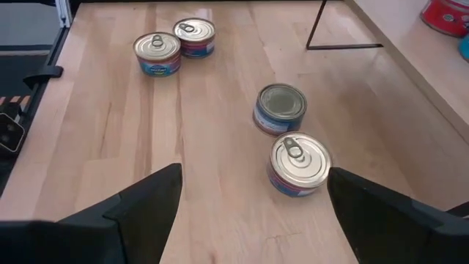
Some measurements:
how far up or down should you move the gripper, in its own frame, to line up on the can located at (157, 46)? up by 0.054 m
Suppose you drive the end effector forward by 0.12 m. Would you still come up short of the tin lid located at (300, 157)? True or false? true
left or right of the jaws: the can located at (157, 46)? left
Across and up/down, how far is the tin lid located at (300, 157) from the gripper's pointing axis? right by 0.078 m and down by 0.087 m
